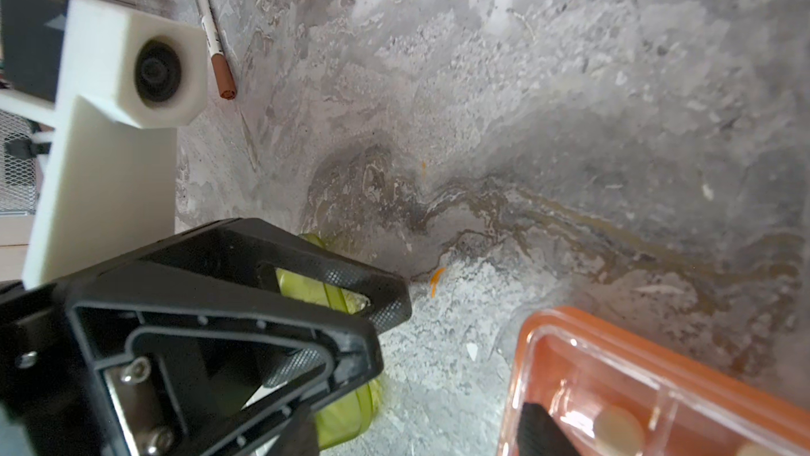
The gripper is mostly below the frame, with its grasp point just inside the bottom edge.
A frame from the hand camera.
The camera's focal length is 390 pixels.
Measured at the fingertips, my distance to the brown marker is 29.7 cm.
